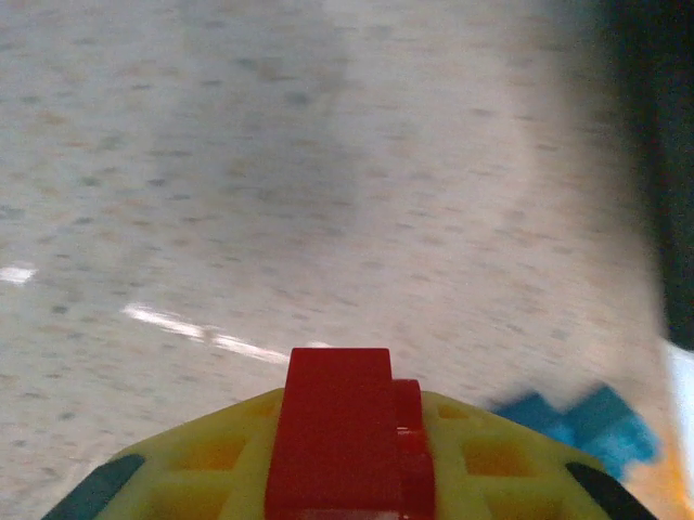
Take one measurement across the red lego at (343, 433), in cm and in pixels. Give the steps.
True span ≈ 2.5 cm
Endpoints: (277, 433), (424, 433)
Apparent span = 424 - 277 = 147 px
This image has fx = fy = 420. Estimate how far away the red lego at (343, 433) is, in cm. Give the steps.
Depth = focal length * true span / apparent span = 420 * 2.5 / 147 = 7.1 cm
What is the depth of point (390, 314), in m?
0.143
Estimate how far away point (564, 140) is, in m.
0.126
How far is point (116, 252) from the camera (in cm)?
11.5
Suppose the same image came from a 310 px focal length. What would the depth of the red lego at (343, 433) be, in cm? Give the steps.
Depth = focal length * true span / apparent span = 310 * 2.5 / 147 = 5.3 cm
